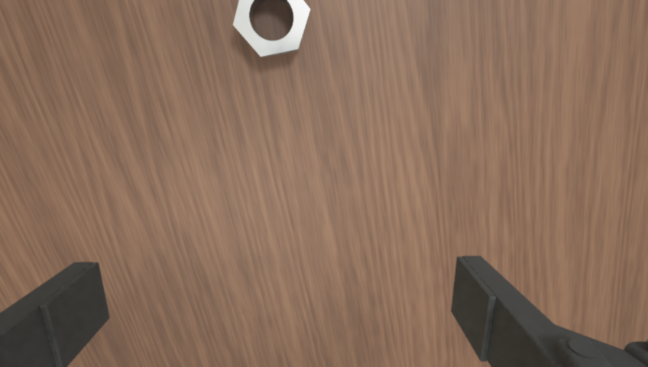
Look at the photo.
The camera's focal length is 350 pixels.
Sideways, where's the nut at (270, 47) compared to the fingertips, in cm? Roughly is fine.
left 1

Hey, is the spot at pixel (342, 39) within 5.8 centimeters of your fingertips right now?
No.

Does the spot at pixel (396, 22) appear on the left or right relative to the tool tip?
right

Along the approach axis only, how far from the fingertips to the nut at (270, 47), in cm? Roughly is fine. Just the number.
9

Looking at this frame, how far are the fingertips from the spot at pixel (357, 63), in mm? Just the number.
130

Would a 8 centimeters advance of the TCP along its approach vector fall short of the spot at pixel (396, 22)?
Yes.

